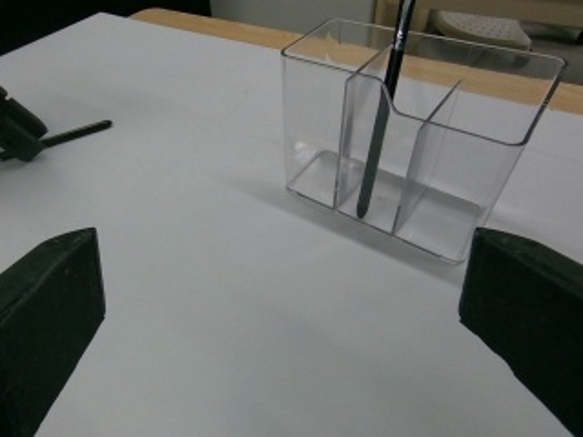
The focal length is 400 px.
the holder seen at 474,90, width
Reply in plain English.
Somewhere near 4.9 inches.

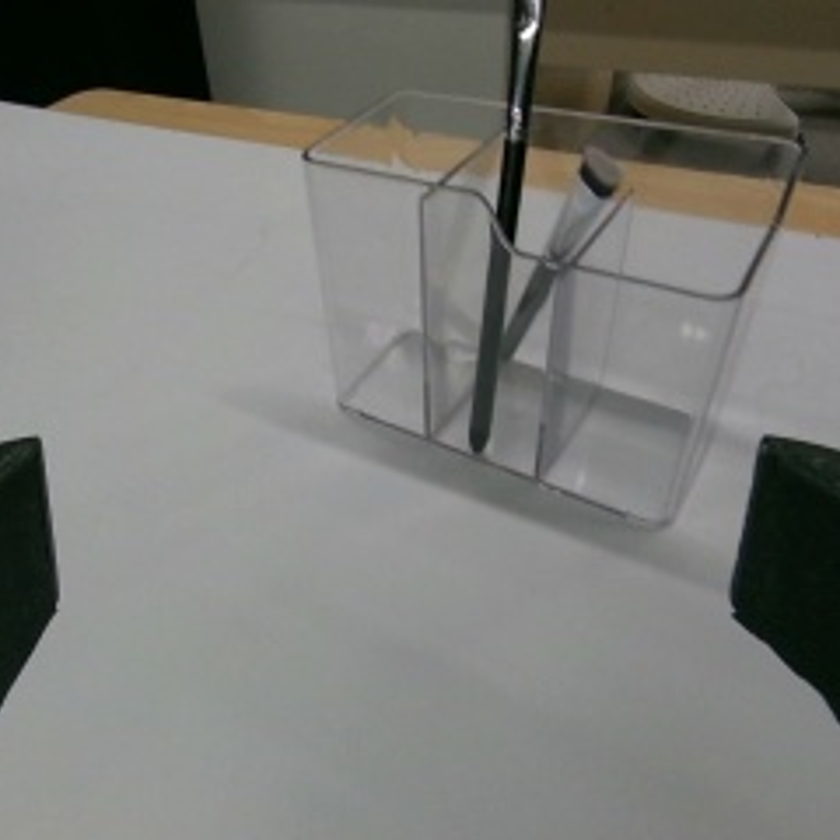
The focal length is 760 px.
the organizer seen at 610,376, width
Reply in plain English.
Somewhere near 5.0 inches.

